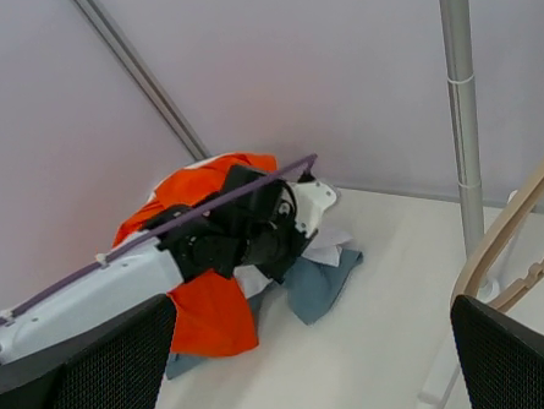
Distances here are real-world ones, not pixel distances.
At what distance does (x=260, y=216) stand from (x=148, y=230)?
128 mm

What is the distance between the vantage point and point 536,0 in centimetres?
49.2

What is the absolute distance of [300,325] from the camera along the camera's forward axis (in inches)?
29.78

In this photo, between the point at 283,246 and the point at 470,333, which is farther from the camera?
the point at 283,246

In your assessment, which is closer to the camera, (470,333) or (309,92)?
(470,333)

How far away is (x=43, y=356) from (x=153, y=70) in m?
0.935

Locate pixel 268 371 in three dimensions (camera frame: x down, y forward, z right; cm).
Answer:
(25.8, 72.5, -0.6)

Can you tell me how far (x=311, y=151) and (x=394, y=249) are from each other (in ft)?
0.837

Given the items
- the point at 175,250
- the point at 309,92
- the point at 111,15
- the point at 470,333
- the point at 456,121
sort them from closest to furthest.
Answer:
the point at 470,333
the point at 456,121
the point at 175,250
the point at 309,92
the point at 111,15

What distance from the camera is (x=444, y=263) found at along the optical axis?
71.0 cm

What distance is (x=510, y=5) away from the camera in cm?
51.0

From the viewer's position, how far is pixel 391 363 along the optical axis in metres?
0.641

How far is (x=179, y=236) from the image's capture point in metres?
0.520

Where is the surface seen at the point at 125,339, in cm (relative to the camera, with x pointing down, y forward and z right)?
(3.2, 11.4, -3.5)

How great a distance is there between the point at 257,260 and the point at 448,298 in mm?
289

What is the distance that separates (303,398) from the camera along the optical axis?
0.667 m

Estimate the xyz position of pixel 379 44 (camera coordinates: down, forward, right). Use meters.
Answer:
(-0.211, 0.641, 0.144)

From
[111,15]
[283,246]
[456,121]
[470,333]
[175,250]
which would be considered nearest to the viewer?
[470,333]

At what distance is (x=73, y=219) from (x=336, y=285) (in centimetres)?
51.0

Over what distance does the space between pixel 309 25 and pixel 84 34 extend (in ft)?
1.488

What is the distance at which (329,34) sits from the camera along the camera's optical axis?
0.674 m

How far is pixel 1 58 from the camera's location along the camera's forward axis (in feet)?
2.660

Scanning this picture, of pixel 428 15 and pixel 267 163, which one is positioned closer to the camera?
pixel 428 15
